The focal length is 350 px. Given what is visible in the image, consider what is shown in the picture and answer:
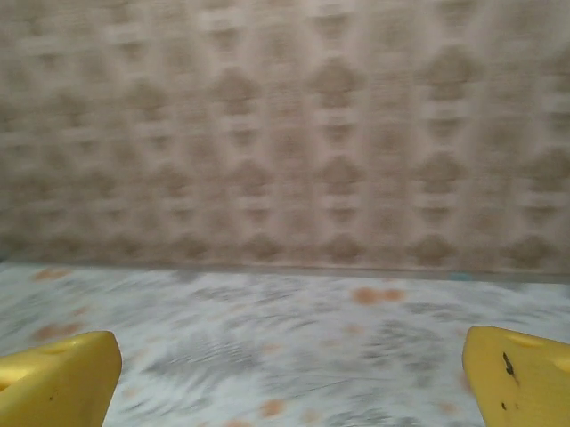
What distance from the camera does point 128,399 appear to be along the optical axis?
42.2 centimetres

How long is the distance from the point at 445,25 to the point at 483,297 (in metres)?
0.367

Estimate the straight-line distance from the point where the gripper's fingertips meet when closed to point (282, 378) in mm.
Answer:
369

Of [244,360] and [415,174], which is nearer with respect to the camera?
[244,360]

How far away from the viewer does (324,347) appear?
45.5cm

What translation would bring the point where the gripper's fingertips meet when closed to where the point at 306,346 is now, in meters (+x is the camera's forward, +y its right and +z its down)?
(0.367, 0.024, 0.141)

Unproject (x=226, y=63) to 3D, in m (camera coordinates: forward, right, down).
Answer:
(0.472, -0.083, -0.204)

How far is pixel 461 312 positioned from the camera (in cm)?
47.6

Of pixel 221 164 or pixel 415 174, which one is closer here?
pixel 415 174

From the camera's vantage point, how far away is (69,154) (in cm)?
59.9

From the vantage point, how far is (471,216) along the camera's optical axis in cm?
51.8

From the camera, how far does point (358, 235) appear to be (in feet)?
1.878

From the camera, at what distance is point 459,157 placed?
47.8 cm

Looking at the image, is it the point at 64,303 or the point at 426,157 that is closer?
the point at 426,157

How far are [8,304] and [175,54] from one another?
52.4 centimetres

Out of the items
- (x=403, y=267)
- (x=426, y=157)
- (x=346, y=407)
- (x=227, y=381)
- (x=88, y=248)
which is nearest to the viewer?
(x=346, y=407)

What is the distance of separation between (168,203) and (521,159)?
0.548 meters

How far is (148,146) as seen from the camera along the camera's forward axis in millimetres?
562

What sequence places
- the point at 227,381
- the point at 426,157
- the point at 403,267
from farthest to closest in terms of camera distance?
the point at 403,267, the point at 426,157, the point at 227,381

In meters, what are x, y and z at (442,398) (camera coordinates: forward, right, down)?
(0.379, 0.170, 0.205)

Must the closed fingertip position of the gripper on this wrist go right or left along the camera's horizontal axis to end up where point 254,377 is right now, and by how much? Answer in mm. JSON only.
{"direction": "left", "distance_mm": 42}

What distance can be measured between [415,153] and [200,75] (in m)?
0.321

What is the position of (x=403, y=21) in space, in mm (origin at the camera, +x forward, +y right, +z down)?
(409, 137, -227)

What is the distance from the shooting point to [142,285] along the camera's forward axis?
0.610 meters

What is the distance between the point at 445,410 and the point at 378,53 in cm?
41.9

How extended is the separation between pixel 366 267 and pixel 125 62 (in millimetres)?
495

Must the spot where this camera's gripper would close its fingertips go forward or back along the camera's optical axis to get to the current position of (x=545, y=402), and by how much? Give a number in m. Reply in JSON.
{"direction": "back", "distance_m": 0.027}
